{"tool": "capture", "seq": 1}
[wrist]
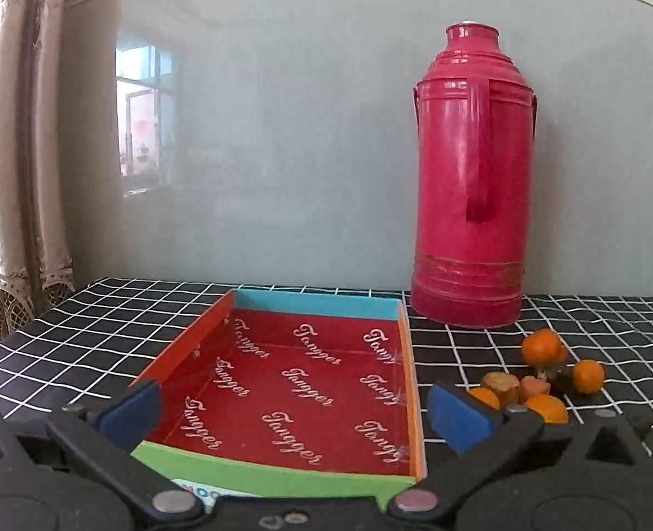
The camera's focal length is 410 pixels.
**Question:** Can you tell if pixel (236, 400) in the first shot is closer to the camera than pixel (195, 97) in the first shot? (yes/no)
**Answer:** yes

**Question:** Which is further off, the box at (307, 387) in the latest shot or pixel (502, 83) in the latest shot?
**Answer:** pixel (502, 83) in the latest shot

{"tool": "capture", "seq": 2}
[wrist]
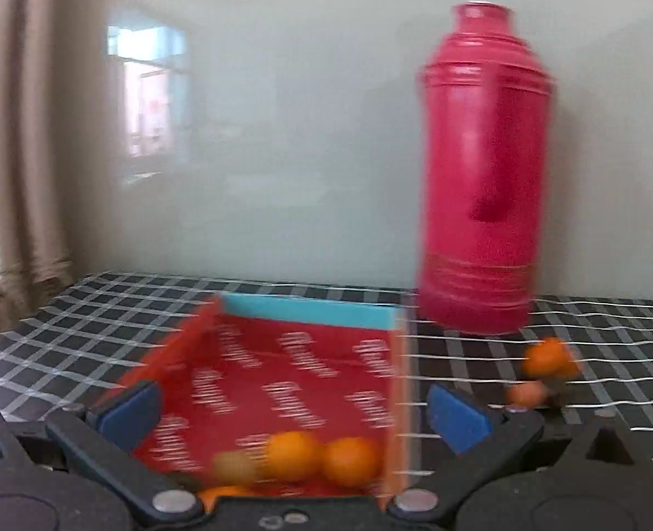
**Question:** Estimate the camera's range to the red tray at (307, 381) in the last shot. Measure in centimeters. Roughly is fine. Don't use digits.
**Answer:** thirty-three centimetres

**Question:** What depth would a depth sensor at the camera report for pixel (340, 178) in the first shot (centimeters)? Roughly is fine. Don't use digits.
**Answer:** fifty-eight centimetres

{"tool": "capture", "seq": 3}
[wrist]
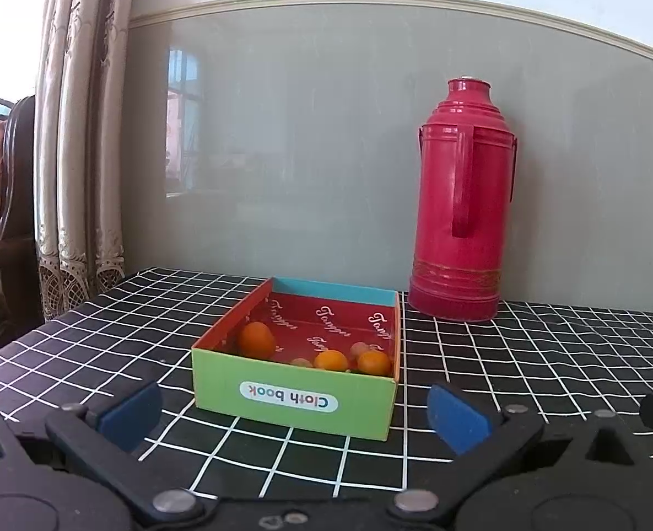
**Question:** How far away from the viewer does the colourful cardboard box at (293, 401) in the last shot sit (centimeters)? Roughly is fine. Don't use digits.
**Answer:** thirty centimetres

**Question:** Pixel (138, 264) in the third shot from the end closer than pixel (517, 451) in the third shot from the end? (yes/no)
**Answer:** no

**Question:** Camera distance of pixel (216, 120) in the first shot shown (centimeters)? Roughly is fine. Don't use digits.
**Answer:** fifty-eight centimetres

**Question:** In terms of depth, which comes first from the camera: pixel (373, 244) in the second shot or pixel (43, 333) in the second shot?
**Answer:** pixel (43, 333) in the second shot

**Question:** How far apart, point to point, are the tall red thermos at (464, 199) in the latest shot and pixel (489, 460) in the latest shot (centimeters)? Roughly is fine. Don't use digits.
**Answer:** forty-nine centimetres

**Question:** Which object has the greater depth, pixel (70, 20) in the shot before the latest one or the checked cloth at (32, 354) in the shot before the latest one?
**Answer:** pixel (70, 20) in the shot before the latest one

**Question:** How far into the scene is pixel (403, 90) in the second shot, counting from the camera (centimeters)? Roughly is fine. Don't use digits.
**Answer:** fifty centimetres

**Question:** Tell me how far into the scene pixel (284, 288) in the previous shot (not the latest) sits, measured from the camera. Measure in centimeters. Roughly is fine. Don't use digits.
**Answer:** fifty-four centimetres

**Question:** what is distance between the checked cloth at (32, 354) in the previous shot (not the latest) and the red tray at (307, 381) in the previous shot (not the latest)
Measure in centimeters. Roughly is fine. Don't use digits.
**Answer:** twenty-nine centimetres

